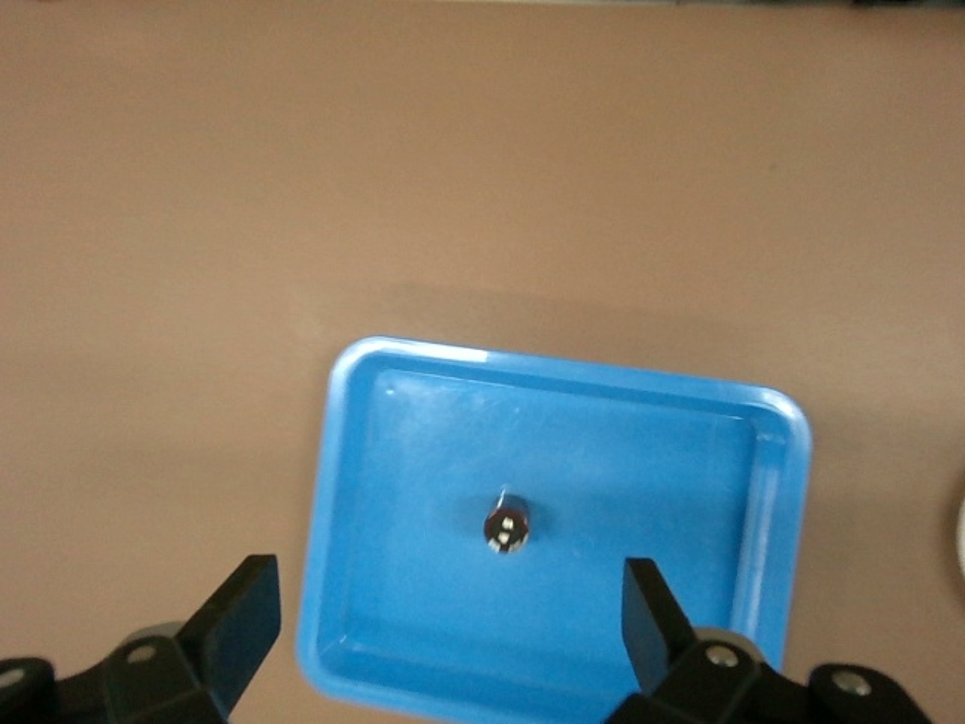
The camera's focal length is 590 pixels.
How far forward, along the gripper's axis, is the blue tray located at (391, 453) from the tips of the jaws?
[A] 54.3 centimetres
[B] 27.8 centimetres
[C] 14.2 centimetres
[B] 27.8 centimetres

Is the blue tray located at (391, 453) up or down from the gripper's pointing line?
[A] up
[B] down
[B] down

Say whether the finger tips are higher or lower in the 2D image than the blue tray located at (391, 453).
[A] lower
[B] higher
[A] lower

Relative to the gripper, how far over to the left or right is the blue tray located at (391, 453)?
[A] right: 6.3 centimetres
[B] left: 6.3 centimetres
[B] left: 6.3 centimetres

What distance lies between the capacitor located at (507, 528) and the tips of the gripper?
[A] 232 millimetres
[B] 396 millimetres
[A] 232 millimetres

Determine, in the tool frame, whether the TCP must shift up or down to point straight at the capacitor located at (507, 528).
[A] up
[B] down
[B] down

